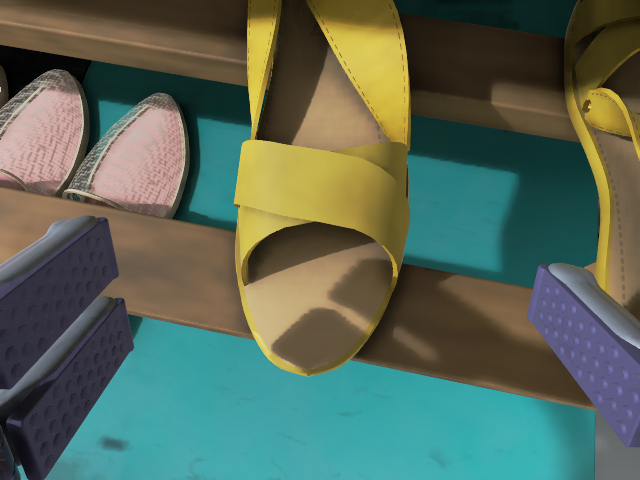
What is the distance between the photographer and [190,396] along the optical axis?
337mm

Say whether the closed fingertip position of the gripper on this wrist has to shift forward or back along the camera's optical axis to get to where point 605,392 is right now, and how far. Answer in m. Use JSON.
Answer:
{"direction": "back", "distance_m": 0.034}

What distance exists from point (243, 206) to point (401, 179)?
2.56 inches

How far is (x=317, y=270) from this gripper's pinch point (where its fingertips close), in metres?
0.061

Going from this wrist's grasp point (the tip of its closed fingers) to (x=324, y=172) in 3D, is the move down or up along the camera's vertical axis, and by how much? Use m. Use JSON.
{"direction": "up", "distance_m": 0.039}

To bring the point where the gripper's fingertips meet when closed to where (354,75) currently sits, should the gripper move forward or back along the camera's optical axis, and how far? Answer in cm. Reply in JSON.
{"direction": "forward", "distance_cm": 6.8}

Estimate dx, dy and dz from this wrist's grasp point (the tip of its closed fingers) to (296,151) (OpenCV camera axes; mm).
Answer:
(-11, -47, 34)

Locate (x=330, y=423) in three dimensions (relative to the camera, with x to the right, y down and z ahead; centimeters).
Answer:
(0.8, 13.6, 33.1)

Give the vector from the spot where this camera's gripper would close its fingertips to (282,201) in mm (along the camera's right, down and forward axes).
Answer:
(-16, -28, 33)

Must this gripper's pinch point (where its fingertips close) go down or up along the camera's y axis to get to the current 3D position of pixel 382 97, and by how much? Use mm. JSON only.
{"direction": "up", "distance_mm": 78}

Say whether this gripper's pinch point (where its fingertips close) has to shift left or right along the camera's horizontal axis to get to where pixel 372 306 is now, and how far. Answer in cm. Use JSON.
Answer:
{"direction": "right", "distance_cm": 2.0}

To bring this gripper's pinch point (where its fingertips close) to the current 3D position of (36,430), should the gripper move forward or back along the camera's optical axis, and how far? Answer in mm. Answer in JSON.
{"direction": "back", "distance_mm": 37}

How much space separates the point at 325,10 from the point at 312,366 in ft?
0.492

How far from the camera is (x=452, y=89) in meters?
0.231

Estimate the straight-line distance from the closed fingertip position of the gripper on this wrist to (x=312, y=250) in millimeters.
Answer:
65

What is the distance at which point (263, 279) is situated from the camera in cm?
19.2

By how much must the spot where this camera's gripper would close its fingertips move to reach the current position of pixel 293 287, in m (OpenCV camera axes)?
(-0.013, 0.006, 0.059)

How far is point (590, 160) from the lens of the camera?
0.687 feet

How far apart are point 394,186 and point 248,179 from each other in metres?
0.057

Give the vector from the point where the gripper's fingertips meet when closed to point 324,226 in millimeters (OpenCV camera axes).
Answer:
(0, -20, 67)
